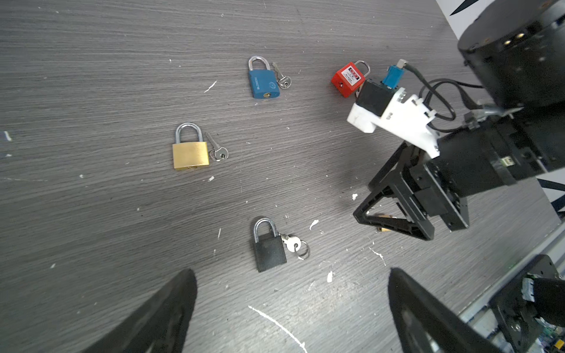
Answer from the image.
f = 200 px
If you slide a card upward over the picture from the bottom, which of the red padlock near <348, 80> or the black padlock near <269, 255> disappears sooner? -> the black padlock
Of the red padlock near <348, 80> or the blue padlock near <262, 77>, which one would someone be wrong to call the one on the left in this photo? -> the red padlock
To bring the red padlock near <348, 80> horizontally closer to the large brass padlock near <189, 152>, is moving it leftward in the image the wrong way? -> no
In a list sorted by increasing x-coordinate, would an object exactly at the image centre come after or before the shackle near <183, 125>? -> after
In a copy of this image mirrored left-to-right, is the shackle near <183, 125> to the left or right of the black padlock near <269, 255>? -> right
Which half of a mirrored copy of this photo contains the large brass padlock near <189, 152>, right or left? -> right
